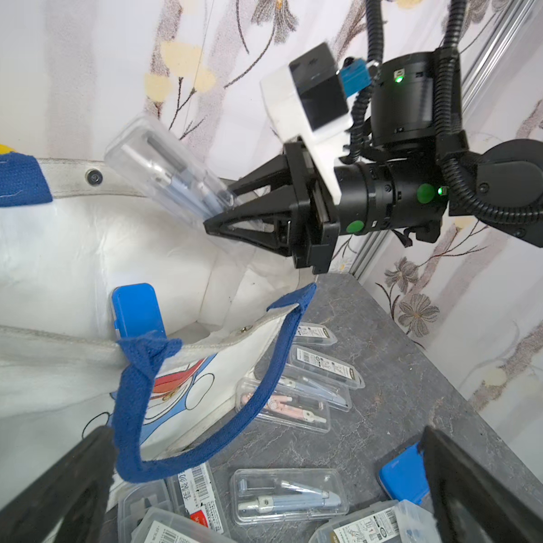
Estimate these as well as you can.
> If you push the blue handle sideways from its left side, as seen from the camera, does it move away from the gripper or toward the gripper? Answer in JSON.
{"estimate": "toward the gripper"}
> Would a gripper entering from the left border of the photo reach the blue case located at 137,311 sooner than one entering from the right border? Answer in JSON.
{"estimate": "yes"}
